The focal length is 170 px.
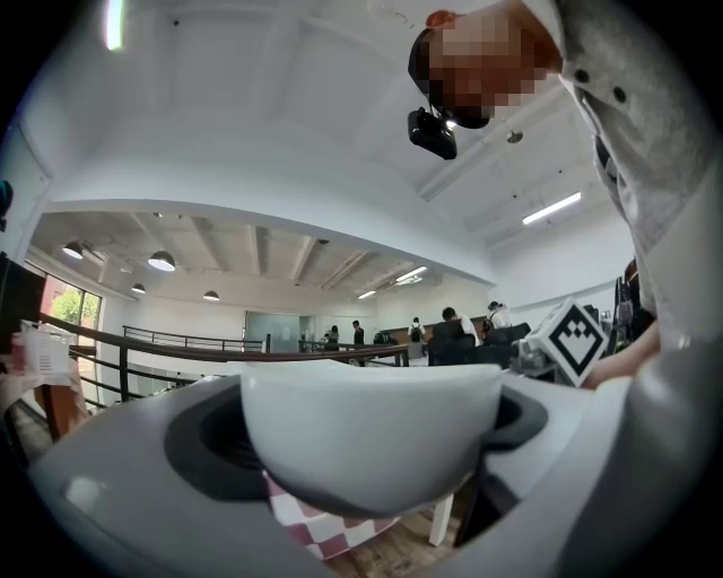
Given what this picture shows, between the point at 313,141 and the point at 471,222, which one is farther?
the point at 471,222

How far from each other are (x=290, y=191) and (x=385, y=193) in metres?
1.348

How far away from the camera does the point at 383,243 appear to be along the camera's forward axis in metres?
1.952

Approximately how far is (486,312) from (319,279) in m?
5.423

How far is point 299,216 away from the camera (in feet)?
4.894

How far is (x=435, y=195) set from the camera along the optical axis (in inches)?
102.46

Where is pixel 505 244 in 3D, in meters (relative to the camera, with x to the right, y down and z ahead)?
(3.856, -1.183, 3.755)

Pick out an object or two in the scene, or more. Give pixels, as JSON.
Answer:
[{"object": "bowl", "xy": [373, 422]}]

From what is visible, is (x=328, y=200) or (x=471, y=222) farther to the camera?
(x=471, y=222)

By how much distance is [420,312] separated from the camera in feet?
17.794

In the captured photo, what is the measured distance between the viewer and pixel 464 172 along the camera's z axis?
6.832 feet

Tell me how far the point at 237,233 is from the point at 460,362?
509.3 centimetres

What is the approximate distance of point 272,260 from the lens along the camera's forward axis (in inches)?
201.55

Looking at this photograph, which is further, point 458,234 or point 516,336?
point 458,234

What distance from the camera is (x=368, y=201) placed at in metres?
2.039

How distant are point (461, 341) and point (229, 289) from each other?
635.8cm

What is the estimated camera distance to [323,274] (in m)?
5.976

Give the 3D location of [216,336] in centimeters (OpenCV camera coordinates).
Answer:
(-476.6, 159.9, 440.7)
